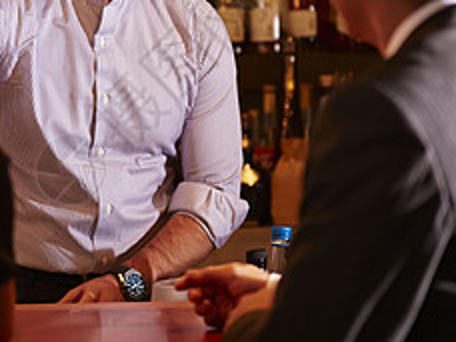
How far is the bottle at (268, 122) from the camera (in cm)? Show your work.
Edge pixels: (272, 84), (262, 171)
Actual size ~ 26.0 cm
Size in pixels = sqrt((272 - 262)**2 + (171 - 84)**2) = 88 px
Focal length ~ 1150 px
Depth = focal length * actual size / size in pixels = 1150 * 26.0 / 88 = 339.8 cm
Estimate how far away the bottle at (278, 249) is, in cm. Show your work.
Edge pixels: (282, 226), (277, 273)
Actual size ~ 7.8 cm
Size in pixels = sqrt((282 - 277)**2 + (273 - 226)**2) = 47 px
Depth = focal length * actual size / size in pixels = 1150 * 7.8 / 47 = 190.9 cm
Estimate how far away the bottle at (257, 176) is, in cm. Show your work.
Edge pixels: (257, 112), (256, 225)
Actual size ~ 33.2 cm
Size in pixels = sqrt((257 - 256)**2 + (225 - 112)**2) = 113 px
Depth = focal length * actual size / size in pixels = 1150 * 33.2 / 113 = 337.9 cm
